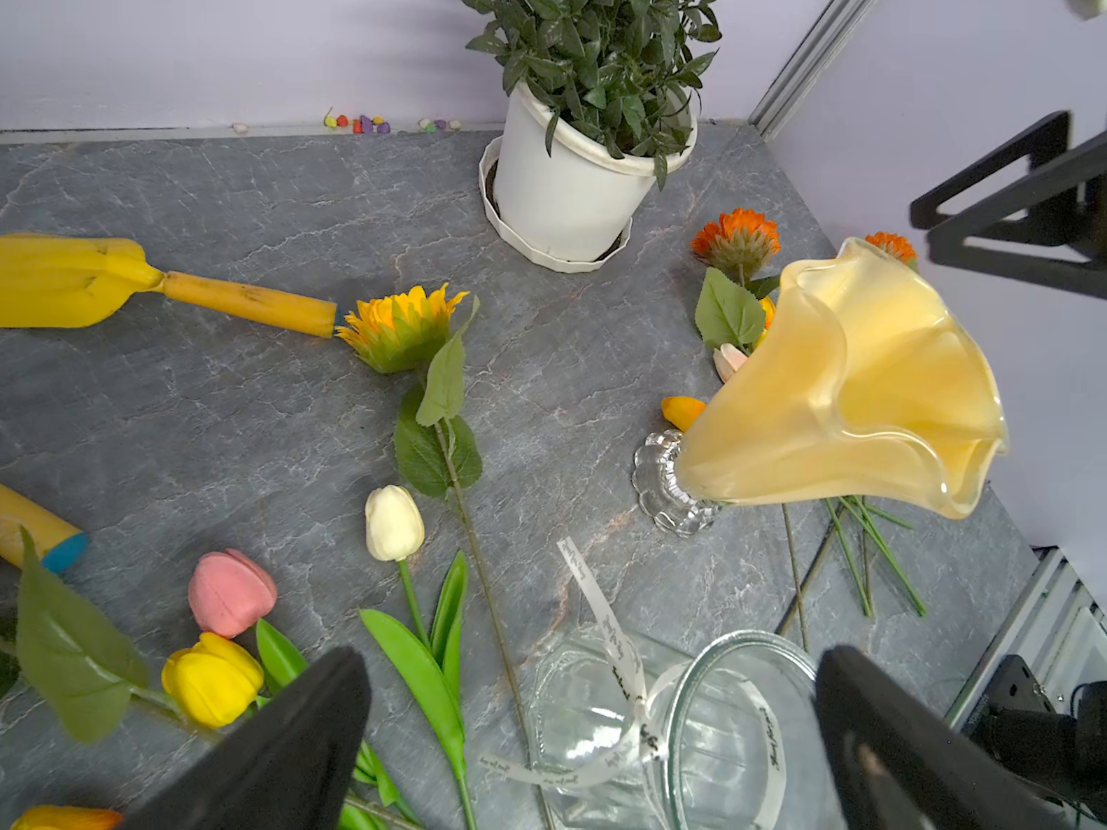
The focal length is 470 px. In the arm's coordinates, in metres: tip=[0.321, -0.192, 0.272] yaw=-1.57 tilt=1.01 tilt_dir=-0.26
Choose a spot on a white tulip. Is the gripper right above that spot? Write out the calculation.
White tulip: at (392, 513)
Going straight down, the gripper lands at: (437, 674)
Gap right in the picture ~ -0.040 m
Gap up in the picture ~ 0.085 m
Picture right, in the arm's axes = (cos(yaw), sin(yaw)) = (cos(-1.57), sin(-1.57)) = (0.001, -1.000)
Picture up, in the arm's axes = (-sin(yaw), cos(yaw)) = (1.000, 0.001)
Move = gap right * picture right + gap up * picture up = -0.040 * (0.001, -1.000) + 0.085 * (1.000, 0.001) = (0.085, 0.040) m
New position = tip + move = (0.321, -0.192) + (0.085, 0.040) = (0.406, -0.152) m
Length of the move = sqrt(0.085**2 + 0.040**2) = 0.094 m
Lined up (within 0.02 m)? 0.094 >= 0.02, so no
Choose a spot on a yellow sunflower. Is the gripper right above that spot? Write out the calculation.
Yellow sunflower: at (397, 332)
Going straight down, the gripper lands at: (437, 674)
Gap right in the picture ~ -0.058 m
Gap up in the picture ~ 0.196 m
Picture right, in the arm's axes = (cos(yaw), sin(yaw)) = (cos(-1.57), sin(-1.57)) = (0.001, -1.000)
Picture up, in the arm's axes = (-sin(yaw), cos(yaw)) = (1.000, 0.001)
Move = gap right * picture right + gap up * picture up = -0.058 * (0.001, -1.000) + 0.196 * (1.000, 0.001) = (0.196, 0.058) m
New position = tip + move = (0.321, -0.192) + (0.196, 0.058) = (0.517, -0.134) m
Length of the move = sqrt(0.196**2 + 0.058**2) = 0.204 m
Lined up (within 0.02 m)? 0.204 >= 0.02, so no
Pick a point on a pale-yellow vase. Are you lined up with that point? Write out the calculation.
Pale-yellow vase: at (836, 432)
Going straight down, the gripper lands at: (437, 674)
Gap right in the picture ~ 0.147 m
Gap up in the picture ~ 0.094 m
Picture right, in the arm's axes = (cos(yaw), sin(yaw)) = (cos(-1.57), sin(-1.57)) = (0.001, -1.000)
Picture up, in the arm's axes = (-sin(yaw), cos(yaw)) = (1.000, 0.001)
Move = gap right * picture right + gap up * picture up = 0.147 * (0.001, -1.000) + 0.094 * (1.000, 0.001) = (0.094, -0.147) m
New position = tip + move = (0.321, -0.192) + (0.094, -0.147) = (0.415, -0.339) m
Length of the move = sqrt(0.094**2 + (-0.147)**2) = 0.174 m
Lined up (within 0.02 m)? 0.174 >= 0.02, so no
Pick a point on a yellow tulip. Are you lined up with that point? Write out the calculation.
Yellow tulip: at (210, 674)
Going straight down, the gripper lands at: (437, 674)
Gap right in the picture ~ -0.112 m
Gap up in the picture ~ 0.001 m
Picture right, in the arm's axes = (cos(yaw), sin(yaw)) = (cos(-1.57), sin(-1.57)) = (0.001, -1.000)
Picture up, in the arm's axes = (-sin(yaw), cos(yaw)) = (1.000, 0.001)
Move = gap right * picture right + gap up * picture up = -0.112 * (0.001, -1.000) + 0.001 * (1.000, 0.001) = (0.001, 0.112) m
New position = tip + move = (0.321, -0.192) + (0.001, 0.112) = (0.322, -0.080) m
Length of the move = sqrt(0.001**2 + 0.112**2) = 0.112 m
Lined up (within 0.02 m)? 0.112 >= 0.02, so no
